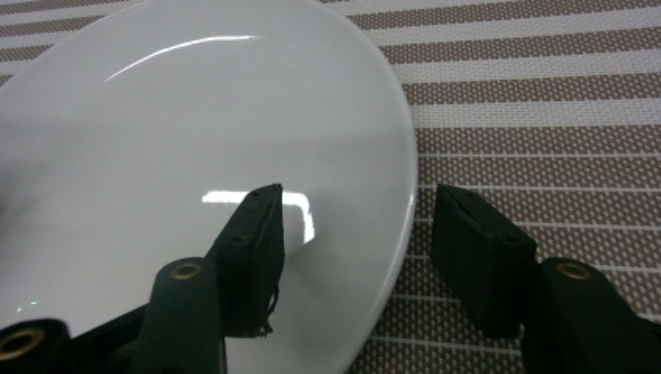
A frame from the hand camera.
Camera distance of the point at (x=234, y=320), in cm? About 7 cm from the camera.
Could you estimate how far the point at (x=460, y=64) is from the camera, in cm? About 14 cm from the camera.
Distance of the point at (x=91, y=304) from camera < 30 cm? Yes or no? Yes
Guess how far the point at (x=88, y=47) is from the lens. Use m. 0.17 m.
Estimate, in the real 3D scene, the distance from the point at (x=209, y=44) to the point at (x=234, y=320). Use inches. The distance is about 6 in.
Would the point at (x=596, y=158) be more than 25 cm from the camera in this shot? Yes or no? No
